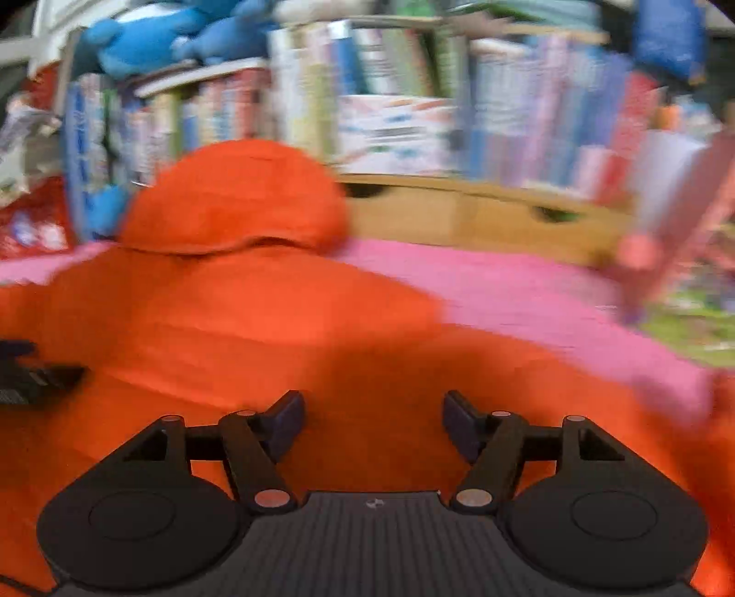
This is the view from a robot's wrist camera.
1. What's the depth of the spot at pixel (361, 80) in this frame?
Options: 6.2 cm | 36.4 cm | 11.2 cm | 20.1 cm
36.4 cm
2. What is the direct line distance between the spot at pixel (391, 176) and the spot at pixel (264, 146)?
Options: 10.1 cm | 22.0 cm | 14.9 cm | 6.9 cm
14.9 cm
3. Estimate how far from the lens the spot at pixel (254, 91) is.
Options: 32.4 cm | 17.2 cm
32.4 cm
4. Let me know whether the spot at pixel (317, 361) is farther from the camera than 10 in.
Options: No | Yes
No
